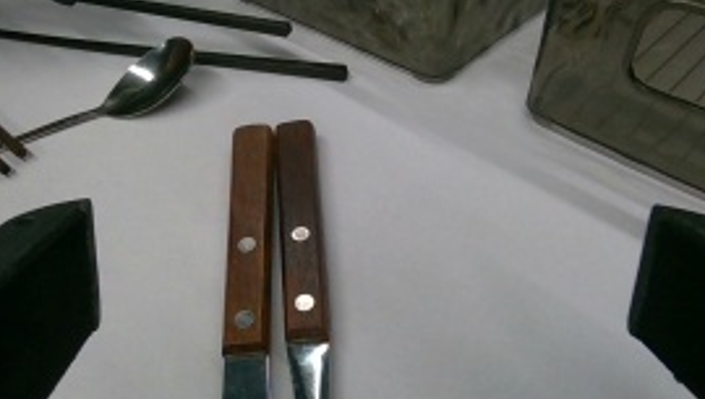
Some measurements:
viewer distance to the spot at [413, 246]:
19.3 cm.
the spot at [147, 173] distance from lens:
22.5 cm.
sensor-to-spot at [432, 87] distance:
25.4 cm.
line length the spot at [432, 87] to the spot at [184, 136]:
11.1 cm.
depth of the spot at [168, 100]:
25.8 cm.
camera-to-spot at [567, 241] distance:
19.1 cm.
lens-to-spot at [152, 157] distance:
23.0 cm.
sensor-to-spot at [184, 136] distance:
23.9 cm.
